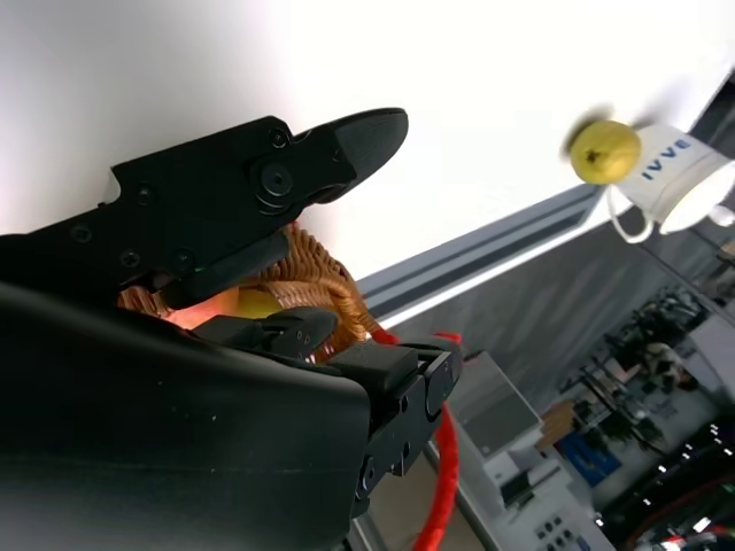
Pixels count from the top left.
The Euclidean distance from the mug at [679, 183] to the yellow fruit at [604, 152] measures nine centimetres.
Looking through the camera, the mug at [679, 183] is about forty-two centimetres away.
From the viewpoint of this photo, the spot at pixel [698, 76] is forty-five centimetres away.
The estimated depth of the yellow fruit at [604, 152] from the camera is thirty-nine centimetres.
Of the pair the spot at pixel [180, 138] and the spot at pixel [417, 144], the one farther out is the spot at pixel [417, 144].
